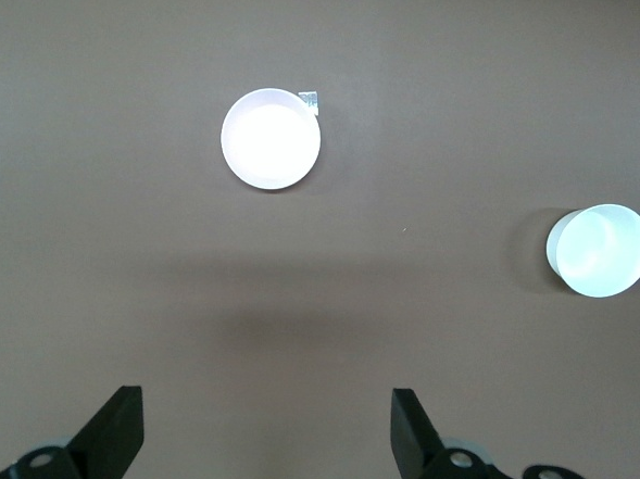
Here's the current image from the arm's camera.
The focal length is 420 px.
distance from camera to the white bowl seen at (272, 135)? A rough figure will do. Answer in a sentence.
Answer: That's 54 cm.
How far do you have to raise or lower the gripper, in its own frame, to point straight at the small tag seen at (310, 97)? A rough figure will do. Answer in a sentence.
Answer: Move 21 cm up.
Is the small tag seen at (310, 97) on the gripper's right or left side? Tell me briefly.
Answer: Right, that's it.
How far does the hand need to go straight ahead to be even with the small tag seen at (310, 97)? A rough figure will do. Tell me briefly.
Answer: Close to 39 cm.
